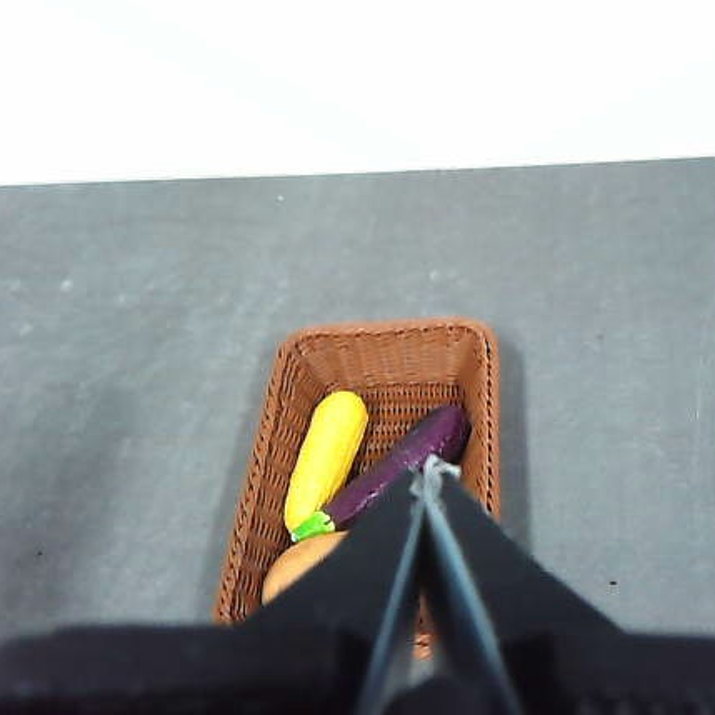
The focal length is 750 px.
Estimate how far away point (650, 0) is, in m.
0.734
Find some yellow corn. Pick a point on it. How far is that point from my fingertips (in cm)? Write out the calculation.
Where the fingertips would meet: pixel (432, 484), depth ≈ 13.4 cm
Yellow corn: pixel (340, 417), depth ≈ 60.3 cm
Forward = object depth − fingertip depth = 60.3 − 13.4 = 46.9 cm
Right of the fingertips ≈ -7.4 cm
Down from the fingertips ≈ 3.7 cm
Total distance = √(forward² + right² + down²) = √(46.9² + (-7.4)² + 3.7²) = 47.6 cm
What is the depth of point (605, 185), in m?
0.853
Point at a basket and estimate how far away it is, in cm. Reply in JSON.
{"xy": [407, 367], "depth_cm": 66.7}
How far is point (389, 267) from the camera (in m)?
0.797
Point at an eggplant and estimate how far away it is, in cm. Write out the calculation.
Pixel: (440, 434)
Edge pixels: (333, 531), (466, 417)
Size in the image = √((466 − 333)² + (531 − 417)²) = 175 px
Real size ≈ 13.9 cm
Distance from the camera = focal length × real size / size in the image = 750 × 13.9 / 175 = 59.6 cm
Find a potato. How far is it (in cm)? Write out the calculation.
Pixel: (280, 567)
Edge pixels: (262, 587), (333, 532)
Size in the image = √((333 − 262)² + (587 − 532)²) = 90 px
Real size ≈ 5.8 cm
Distance from the camera = focal length × real size / size in the image = 750 × 5.8 / 90 = 48.3 cm
